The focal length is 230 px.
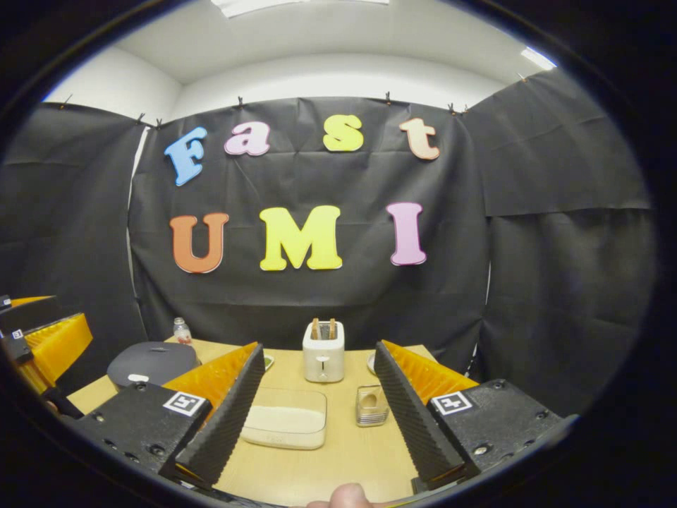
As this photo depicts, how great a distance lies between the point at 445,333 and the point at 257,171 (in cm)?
129.4

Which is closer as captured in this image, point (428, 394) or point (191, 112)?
point (428, 394)

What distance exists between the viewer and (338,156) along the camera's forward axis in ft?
3.403

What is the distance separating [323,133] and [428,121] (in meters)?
0.682

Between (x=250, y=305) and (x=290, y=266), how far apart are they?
0.885ft

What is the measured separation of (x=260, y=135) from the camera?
98.4cm

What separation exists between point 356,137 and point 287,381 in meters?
1.273

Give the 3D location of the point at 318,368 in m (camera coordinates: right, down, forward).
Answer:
(-0.052, 0.390, 0.600)

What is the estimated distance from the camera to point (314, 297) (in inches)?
38.13

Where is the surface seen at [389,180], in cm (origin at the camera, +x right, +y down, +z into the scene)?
(25.8, -40.9, 104.6)

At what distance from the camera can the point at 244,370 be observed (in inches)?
3.90

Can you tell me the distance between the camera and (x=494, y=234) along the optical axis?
96.4 cm

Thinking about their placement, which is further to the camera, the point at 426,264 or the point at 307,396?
the point at 426,264

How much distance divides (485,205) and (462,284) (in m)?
0.504

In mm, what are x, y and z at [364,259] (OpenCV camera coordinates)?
(114, 30, 997)

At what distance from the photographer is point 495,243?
955 mm

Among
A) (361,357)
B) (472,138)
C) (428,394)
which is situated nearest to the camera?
(428,394)

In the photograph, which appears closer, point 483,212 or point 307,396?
point 307,396

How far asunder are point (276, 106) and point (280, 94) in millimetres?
155

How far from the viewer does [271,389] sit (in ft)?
1.848

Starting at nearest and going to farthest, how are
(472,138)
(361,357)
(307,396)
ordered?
1. (307,396)
2. (361,357)
3. (472,138)

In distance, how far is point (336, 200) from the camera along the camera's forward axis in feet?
3.391

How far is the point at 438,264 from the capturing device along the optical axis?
1.003 m
